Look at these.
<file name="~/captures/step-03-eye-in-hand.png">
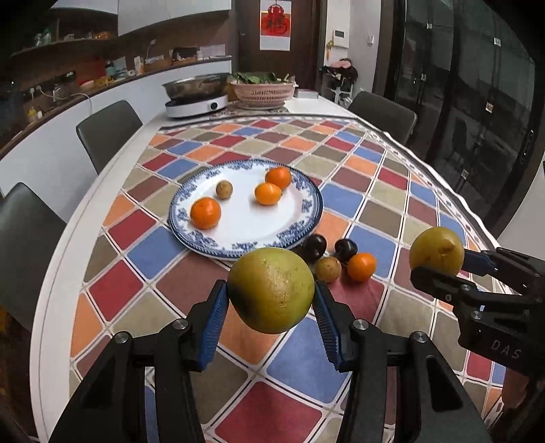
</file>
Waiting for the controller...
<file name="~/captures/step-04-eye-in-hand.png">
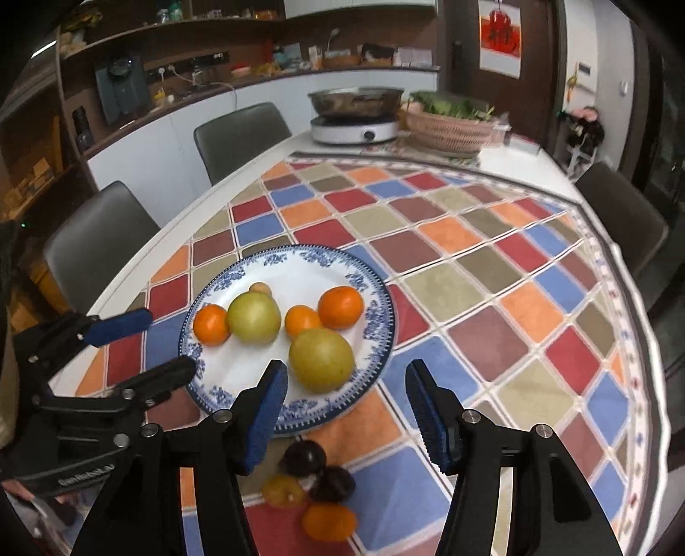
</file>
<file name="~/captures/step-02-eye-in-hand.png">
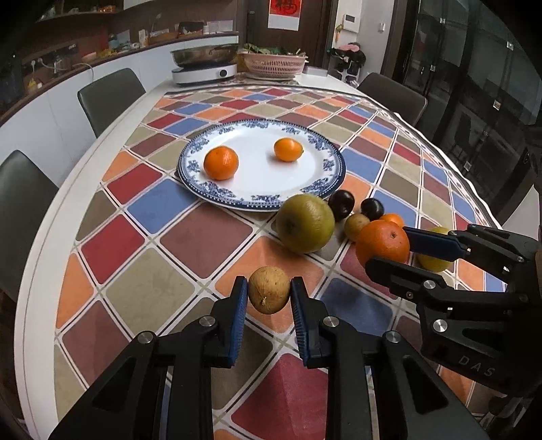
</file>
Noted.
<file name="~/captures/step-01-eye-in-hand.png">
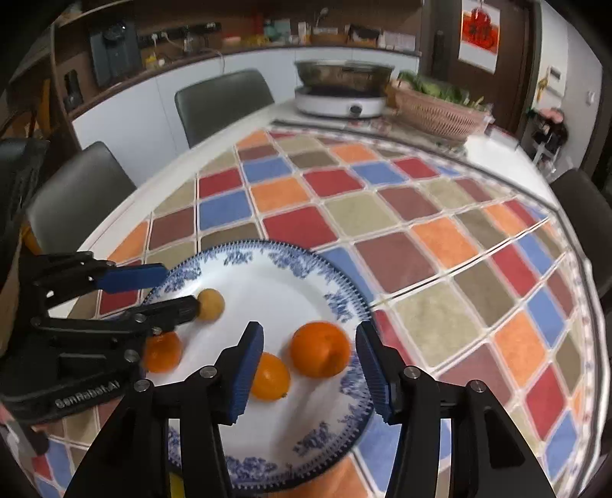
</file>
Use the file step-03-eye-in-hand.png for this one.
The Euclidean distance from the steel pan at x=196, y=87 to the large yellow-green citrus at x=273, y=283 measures 0.737 meters.
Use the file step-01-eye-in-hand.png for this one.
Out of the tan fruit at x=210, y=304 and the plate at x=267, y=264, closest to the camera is the tan fruit.
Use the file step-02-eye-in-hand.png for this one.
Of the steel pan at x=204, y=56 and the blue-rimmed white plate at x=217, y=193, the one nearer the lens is the blue-rimmed white plate.
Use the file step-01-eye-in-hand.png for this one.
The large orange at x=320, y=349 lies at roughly 0.141 meters from the camera.
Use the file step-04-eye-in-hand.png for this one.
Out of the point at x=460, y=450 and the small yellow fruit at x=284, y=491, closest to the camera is the point at x=460, y=450.
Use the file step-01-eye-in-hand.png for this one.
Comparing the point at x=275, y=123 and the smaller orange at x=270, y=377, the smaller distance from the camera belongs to the smaller orange at x=270, y=377.
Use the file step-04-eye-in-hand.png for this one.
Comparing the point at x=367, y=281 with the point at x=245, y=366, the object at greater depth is the point at x=367, y=281.
